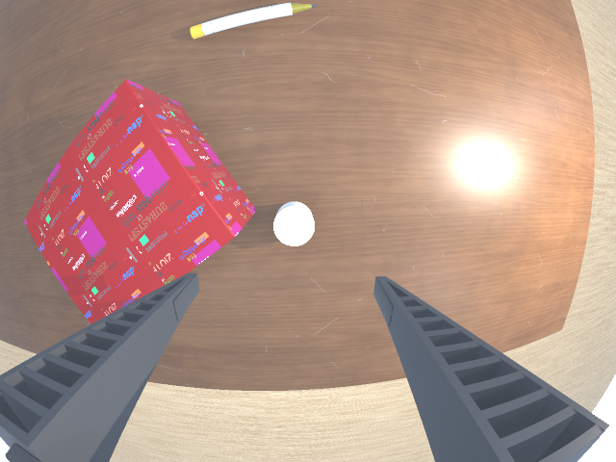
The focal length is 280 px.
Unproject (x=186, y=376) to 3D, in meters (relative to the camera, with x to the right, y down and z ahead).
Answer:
(-0.163, 0.196, 0.312)

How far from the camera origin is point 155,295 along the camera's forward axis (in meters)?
0.114

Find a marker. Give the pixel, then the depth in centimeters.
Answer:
[247,18], 20.5 centimeters

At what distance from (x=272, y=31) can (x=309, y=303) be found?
28.3cm

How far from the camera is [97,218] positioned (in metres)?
0.159

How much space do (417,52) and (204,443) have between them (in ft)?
6.895

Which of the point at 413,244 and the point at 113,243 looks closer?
the point at 113,243

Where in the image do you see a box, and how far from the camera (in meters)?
(134,203), 0.159 meters

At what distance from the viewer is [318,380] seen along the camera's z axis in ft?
1.045

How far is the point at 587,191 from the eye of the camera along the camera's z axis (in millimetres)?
274

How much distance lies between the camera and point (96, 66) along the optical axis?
0.696 ft

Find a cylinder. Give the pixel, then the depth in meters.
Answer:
(294, 223), 0.239 meters

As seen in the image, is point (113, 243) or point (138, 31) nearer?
point (113, 243)

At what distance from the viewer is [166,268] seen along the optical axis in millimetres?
170

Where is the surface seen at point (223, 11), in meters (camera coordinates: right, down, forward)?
(-0.085, -0.223, 0.210)

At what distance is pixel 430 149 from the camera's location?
255 mm

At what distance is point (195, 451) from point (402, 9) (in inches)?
91.04

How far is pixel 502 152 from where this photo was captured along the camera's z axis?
0.844ft

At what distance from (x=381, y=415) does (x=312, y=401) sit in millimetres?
448

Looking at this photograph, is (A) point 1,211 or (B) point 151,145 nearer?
(B) point 151,145
